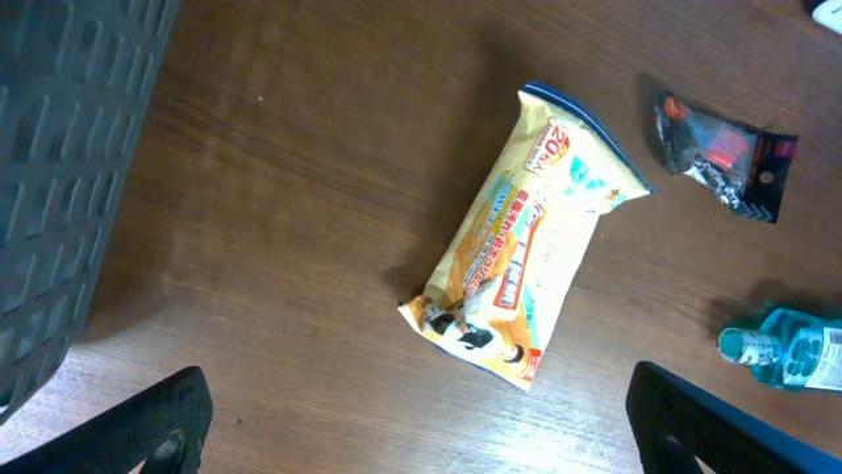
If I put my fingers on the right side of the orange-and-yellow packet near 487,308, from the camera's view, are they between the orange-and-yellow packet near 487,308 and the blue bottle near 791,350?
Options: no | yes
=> yes
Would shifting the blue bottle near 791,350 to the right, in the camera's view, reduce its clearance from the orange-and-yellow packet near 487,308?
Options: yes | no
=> no
